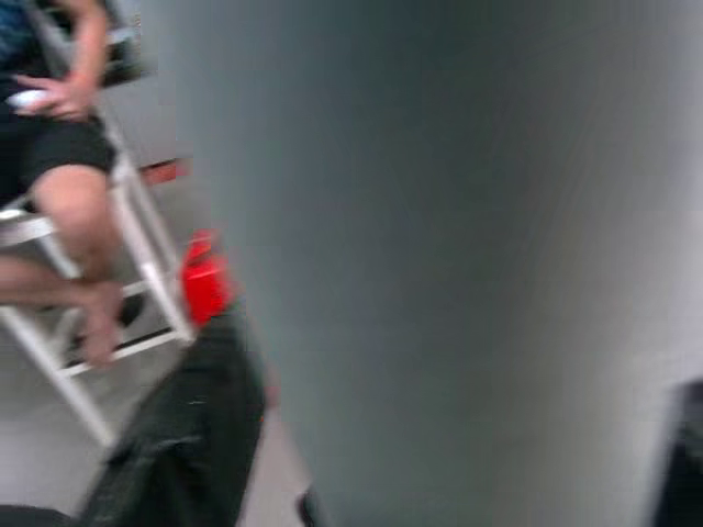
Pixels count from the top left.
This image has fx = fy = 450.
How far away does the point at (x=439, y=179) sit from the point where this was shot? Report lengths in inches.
Around 3 inches.

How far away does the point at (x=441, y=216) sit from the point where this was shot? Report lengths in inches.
Around 3 inches.

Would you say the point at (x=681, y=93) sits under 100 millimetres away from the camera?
Yes.

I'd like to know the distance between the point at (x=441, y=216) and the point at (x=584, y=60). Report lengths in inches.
Around 1 inch.

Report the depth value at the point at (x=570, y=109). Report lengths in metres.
Around 0.06 metres.

